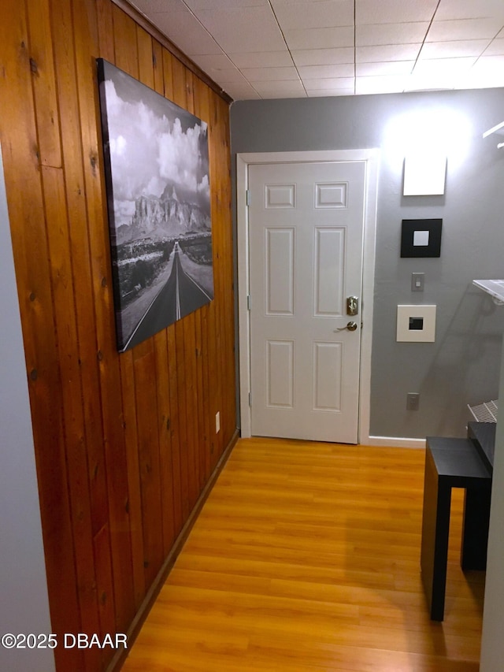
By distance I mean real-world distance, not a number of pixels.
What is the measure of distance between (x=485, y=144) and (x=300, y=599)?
2849 millimetres

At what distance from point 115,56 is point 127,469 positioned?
1510mm

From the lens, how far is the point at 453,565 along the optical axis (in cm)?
247

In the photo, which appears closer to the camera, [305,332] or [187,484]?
[187,484]

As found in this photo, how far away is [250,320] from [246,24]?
2.08 m

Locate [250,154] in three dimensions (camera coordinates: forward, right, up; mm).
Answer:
(3492, -8, 1234)

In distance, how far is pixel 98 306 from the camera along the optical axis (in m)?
1.73

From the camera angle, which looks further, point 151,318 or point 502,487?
point 151,318

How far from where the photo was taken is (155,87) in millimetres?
2145

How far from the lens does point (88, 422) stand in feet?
5.54

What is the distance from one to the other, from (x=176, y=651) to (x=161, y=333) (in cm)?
127

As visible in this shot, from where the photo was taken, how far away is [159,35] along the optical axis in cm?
212

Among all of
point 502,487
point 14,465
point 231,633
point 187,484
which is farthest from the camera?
point 187,484

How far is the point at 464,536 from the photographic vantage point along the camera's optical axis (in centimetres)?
238

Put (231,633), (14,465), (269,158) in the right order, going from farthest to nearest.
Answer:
(269,158) → (231,633) → (14,465)

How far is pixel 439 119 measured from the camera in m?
3.28

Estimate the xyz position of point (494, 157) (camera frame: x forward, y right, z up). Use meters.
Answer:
(3.25, 1.53, 1.13)

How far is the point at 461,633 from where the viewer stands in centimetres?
207

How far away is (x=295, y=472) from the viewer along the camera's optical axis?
343 cm

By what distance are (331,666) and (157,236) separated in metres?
1.80

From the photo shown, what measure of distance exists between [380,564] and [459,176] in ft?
7.86

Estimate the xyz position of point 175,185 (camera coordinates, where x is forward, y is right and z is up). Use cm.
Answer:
(233, -35, 68)

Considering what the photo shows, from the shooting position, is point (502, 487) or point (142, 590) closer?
point (502, 487)
